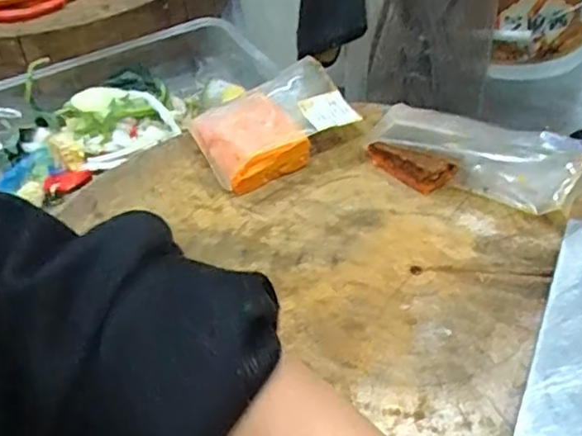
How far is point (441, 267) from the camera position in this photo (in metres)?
0.438

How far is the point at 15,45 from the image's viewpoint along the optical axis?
2.463 ft

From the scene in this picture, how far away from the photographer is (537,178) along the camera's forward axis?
0.456m

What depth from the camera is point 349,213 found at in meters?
0.483

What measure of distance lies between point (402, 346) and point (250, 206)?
16.8 cm

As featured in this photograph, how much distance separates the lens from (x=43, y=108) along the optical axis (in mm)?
761

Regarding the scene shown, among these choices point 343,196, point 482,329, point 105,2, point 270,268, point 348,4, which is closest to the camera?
point 482,329

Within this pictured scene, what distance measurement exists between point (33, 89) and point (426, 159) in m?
0.472

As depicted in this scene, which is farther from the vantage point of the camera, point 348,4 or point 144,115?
point 144,115

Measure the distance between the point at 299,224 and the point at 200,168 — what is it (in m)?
0.102

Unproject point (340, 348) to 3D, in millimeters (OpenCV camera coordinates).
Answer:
(30, 80, 398)

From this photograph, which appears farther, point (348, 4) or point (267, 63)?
point (267, 63)

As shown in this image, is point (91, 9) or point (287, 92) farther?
point (91, 9)

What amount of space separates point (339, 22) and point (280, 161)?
0.516 ft

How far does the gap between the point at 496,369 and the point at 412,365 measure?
0.047 meters

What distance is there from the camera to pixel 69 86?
742 millimetres

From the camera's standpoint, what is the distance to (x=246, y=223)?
484 mm

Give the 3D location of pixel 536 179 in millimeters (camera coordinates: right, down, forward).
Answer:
(171, -27, 456)

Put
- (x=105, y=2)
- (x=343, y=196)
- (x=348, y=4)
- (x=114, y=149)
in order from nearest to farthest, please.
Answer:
(x=343, y=196), (x=348, y=4), (x=114, y=149), (x=105, y=2)

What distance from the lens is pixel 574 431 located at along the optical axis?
1.074 ft

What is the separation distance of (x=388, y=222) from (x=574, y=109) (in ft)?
1.138

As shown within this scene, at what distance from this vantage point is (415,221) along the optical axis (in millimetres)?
469

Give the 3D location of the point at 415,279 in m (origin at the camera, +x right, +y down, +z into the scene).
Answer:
(0.082, 0.041, 0.431)
